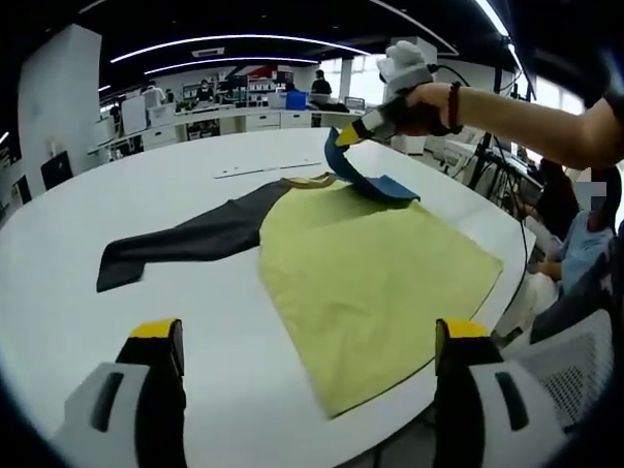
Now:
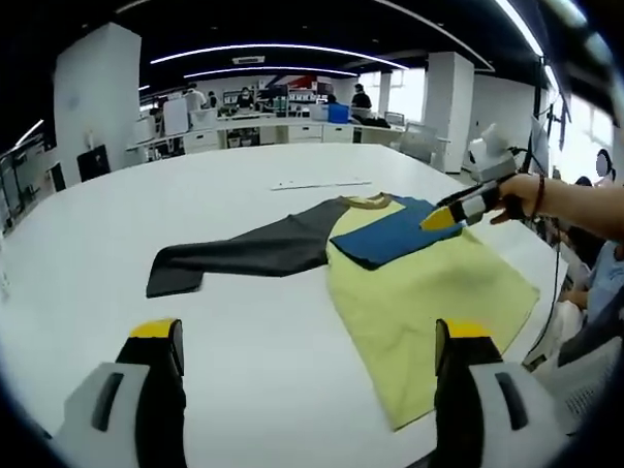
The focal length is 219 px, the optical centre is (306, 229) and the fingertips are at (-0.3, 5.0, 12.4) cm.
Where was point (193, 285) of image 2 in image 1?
[136, 276]
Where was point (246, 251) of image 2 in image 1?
[184, 239]
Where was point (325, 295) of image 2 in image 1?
[256, 276]
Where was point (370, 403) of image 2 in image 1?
[302, 389]
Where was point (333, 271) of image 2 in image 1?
[264, 250]
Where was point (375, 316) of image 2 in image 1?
[306, 294]
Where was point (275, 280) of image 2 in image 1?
[209, 265]
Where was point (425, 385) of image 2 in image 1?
[364, 369]
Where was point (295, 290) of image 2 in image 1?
[228, 273]
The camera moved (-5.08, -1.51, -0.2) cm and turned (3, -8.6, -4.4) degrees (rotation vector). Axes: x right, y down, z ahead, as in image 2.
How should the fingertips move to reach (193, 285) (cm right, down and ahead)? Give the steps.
Same point in image 1: (136, 276)
Lens distortion: too large to triangulate
Estimated depth ≈ 25.8 cm
Right of the camera ≈ -15.1 cm
Down from the camera ≈ 7.5 cm
Offset = (right, down, depth) - fingertips = (-15.1, 7.5, 25.8) - (-0.3, 5.0, 12.4) = (-14.8, 2.5, 13.4) cm
If I closed now, would that point be between the fingertips? no
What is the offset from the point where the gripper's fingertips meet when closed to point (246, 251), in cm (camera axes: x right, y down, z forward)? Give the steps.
Same point in image 1: (184, 239)
Lens distortion: too large to triangulate
Estimated depth ≈ 31.7 cm
Right of the camera ≈ -9.0 cm
Down from the camera ≈ 3.2 cm
Offset = (right, down, depth) - fingertips = (-9.0, 3.2, 31.7) - (-0.3, 5.0, 12.4) = (-8.7, -1.8, 19.3) cm
If I closed now, would that point be between the fingertips? no
